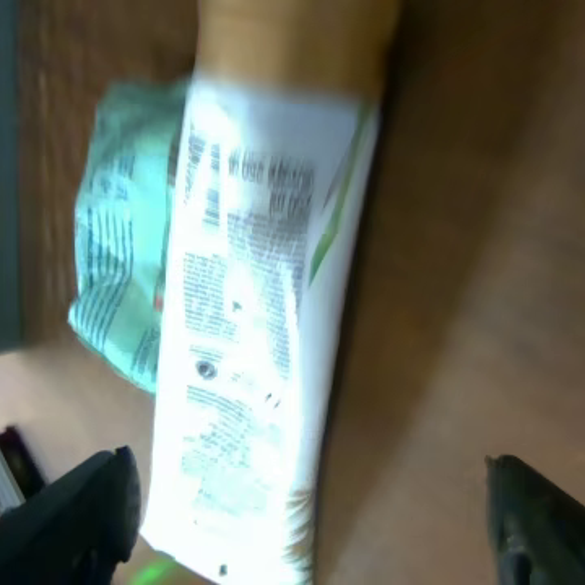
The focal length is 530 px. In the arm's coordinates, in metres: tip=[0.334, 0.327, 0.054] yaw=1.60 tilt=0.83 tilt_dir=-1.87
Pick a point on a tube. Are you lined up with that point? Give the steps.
Tube: at (278, 138)
Where the gripper would land if lowered vertically: (474, 393)
Offset right in the image: about -0.036 m
Offset up in the image: about 0.064 m
Image right, in the arm's axes = (cos(yaw), sin(yaw)) = (cos(1.60), sin(1.60)) = (-0.029, 1.000)
Image up, in the arm's axes = (-sin(yaw), cos(yaw)) = (-1.000, -0.029)
Move = offset right * image right + offset up * image up = -0.036 * (-0.029, 1.000) + 0.064 * (-1.000, -0.029) = (-0.063, -0.038) m
New position = tip + move = (0.334, 0.327) + (-0.063, -0.038) = (0.271, 0.289) m
Distance to move = sqrt((-0.063)^2 + (-0.038)^2) = 0.074 m
Lined up (within 0.02 m)? 0.074 >= 0.02, so no
